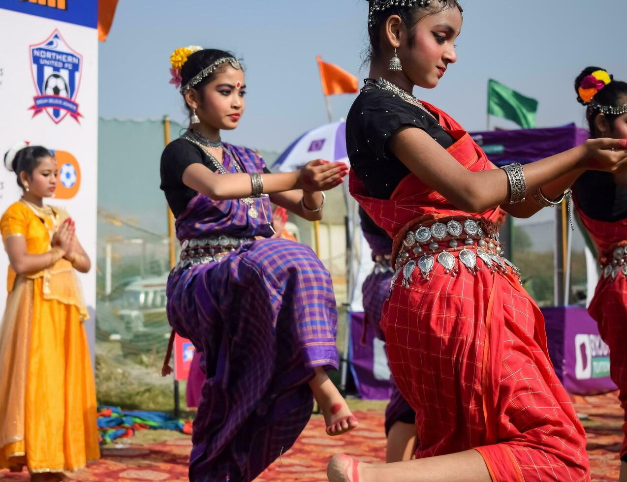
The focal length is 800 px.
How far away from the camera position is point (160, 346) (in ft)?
27.1

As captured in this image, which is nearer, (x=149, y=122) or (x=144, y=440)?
(x=144, y=440)

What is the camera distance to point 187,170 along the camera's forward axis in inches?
131

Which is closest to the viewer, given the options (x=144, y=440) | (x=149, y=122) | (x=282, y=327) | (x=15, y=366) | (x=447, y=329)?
(x=447, y=329)

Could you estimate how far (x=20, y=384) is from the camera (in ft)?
14.9

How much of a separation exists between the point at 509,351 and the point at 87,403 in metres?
3.48

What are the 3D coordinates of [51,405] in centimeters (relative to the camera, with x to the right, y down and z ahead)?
(-152, 96, 462)

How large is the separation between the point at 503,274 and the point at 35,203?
3.35 meters

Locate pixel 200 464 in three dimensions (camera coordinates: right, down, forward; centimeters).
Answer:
(-46, 91, 326)

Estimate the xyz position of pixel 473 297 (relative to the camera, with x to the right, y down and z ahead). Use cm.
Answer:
(43, 15, 214)

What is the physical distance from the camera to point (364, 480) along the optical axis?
1.88 m

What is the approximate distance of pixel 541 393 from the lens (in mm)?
2027

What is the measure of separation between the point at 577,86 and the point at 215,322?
2.29 metres

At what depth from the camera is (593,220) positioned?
384 centimetres

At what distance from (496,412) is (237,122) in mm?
2093

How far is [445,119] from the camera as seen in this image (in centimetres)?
238

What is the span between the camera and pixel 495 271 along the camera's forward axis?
7.26 ft

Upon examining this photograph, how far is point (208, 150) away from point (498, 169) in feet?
5.70

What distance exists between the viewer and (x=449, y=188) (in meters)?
2.10

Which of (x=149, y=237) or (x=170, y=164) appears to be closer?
(x=170, y=164)

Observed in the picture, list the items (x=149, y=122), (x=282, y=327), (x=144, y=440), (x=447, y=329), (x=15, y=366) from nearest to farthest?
1. (x=447, y=329)
2. (x=282, y=327)
3. (x=15, y=366)
4. (x=144, y=440)
5. (x=149, y=122)

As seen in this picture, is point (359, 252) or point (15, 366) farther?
point (359, 252)

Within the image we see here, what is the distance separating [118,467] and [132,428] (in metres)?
1.22
